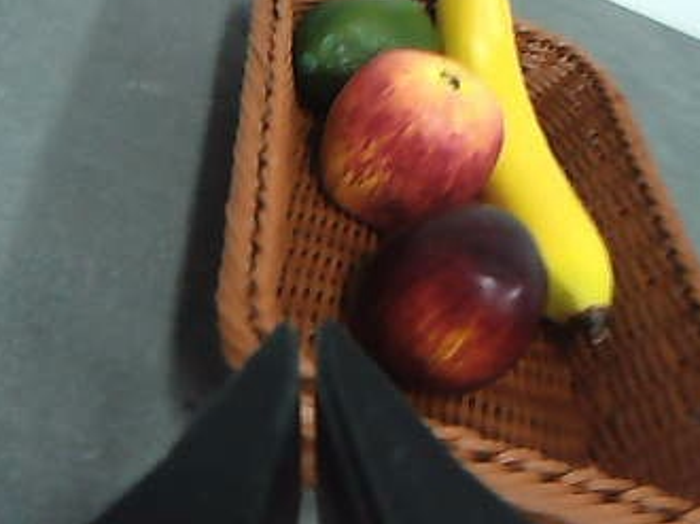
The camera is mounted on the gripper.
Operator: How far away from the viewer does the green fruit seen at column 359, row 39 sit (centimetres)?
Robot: 42.0 centimetres
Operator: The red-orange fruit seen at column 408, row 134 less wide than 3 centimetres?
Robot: no
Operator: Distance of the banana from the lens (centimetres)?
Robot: 42.6 centimetres
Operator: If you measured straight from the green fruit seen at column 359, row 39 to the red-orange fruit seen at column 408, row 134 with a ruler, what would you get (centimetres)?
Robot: 7.3 centimetres
